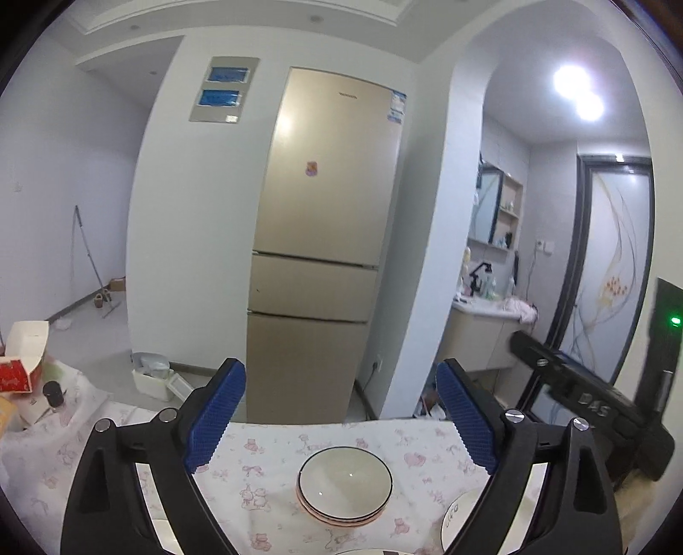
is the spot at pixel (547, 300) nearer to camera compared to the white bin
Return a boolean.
False
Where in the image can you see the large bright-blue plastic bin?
Not visible
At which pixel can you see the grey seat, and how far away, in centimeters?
Not in frame
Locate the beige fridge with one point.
(325, 239)
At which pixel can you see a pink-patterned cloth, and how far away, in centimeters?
(265, 453), 37cm
